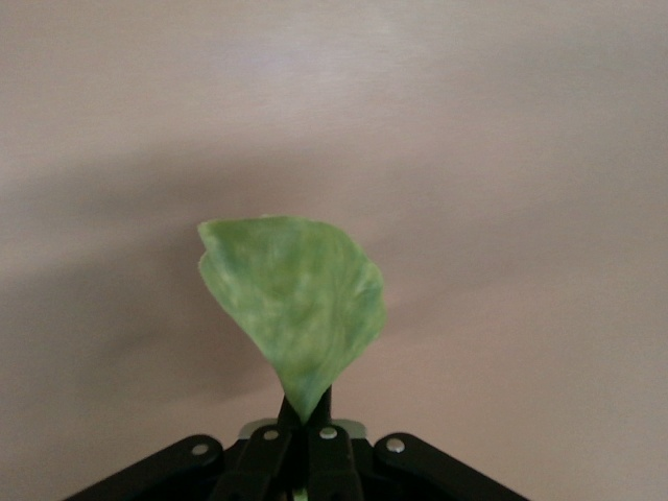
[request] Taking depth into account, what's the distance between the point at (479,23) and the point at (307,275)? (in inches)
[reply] 6.2
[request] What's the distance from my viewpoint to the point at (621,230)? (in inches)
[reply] 9.9
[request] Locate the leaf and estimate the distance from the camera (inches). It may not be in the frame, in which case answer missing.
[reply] (297,308), 5.7 inches
